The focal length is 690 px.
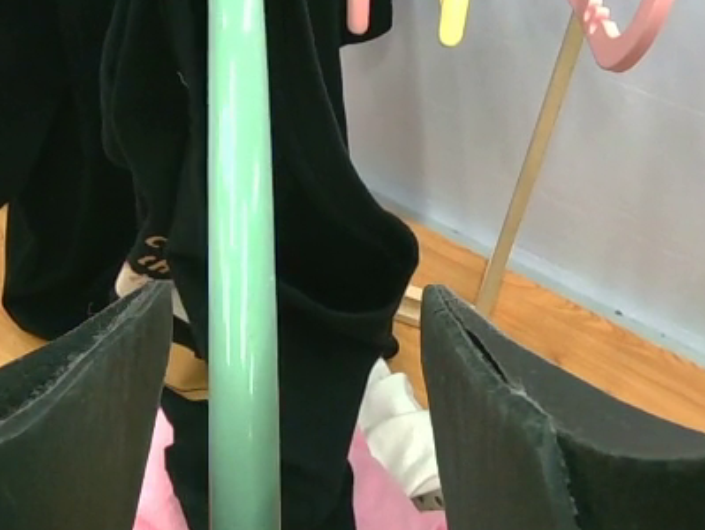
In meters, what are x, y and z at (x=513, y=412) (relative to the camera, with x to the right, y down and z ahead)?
(0.019, 0.017, 0.083)

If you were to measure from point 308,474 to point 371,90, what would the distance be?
567mm

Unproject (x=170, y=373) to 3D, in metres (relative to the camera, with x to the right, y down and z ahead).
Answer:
(-0.104, 0.061, 0.393)

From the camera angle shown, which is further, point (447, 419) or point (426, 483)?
point (426, 483)

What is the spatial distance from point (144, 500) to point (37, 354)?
0.312 metres

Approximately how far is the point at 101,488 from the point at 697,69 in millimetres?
635

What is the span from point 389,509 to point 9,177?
363 millimetres

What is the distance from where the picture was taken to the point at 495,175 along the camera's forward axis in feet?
2.550

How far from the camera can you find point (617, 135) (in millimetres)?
673

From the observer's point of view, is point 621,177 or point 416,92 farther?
point 416,92

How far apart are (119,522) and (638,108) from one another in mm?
645

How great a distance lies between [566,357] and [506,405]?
2.141ft

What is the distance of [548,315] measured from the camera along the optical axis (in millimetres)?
746

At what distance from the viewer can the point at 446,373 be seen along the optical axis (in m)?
0.123

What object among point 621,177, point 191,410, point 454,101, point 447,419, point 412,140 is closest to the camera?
point 447,419

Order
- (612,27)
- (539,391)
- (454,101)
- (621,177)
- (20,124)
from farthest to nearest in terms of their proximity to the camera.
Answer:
(454,101) > (621,177) > (20,124) > (612,27) > (539,391)

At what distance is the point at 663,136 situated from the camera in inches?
25.53

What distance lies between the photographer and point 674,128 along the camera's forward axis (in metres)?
0.639

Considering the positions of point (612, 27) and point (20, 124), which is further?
point (20, 124)

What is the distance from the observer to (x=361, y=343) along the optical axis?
365mm

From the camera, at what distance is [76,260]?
585mm

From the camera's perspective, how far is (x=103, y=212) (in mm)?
565

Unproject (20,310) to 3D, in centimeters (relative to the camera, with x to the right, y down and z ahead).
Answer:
(-30.5, 4.1, 62.1)
